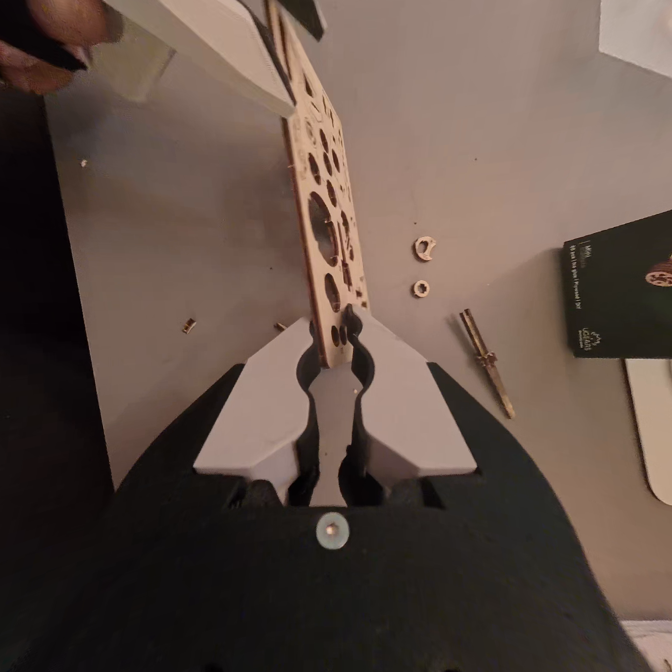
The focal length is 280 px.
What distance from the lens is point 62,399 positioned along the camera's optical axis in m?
0.17

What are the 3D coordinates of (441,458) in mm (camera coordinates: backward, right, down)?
(-66, 25, 29)

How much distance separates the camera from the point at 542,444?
223 mm

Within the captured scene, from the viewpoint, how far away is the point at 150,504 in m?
0.06

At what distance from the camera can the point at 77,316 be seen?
17.2cm

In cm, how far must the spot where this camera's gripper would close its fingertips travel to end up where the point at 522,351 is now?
16.6

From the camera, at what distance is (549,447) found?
0.22 metres

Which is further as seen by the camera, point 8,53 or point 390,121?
point 390,121

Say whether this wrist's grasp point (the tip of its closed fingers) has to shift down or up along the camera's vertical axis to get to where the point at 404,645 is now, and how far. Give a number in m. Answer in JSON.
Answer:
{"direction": "down", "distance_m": 0.057}

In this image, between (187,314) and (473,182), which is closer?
(187,314)

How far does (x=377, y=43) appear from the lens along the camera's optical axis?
21.3 cm

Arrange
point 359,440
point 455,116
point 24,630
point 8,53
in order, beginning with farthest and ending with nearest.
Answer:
point 455,116, point 24,630, point 8,53, point 359,440

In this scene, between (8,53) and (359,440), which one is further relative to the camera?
(8,53)

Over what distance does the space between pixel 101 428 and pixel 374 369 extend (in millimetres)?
177

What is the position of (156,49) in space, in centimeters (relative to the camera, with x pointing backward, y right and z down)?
(-9.7, -6.2, -9.9)

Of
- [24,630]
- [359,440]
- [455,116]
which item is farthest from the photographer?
[455,116]

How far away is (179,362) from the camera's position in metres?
0.18

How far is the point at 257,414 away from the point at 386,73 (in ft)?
0.87

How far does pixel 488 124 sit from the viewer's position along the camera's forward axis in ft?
0.75

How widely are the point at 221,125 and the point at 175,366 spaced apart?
162mm

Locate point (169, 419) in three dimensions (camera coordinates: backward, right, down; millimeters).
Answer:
(-174, -102, 51)

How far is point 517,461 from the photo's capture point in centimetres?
6.5

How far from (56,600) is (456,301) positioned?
1.015ft

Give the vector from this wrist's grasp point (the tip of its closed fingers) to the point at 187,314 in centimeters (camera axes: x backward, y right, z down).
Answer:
(-2.6, -9.4, 0.1)

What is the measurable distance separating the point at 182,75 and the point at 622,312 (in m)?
0.34

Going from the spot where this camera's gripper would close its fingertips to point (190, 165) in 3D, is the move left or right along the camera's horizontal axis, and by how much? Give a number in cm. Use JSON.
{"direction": "left", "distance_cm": 9.5}

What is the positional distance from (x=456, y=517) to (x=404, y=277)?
177 millimetres
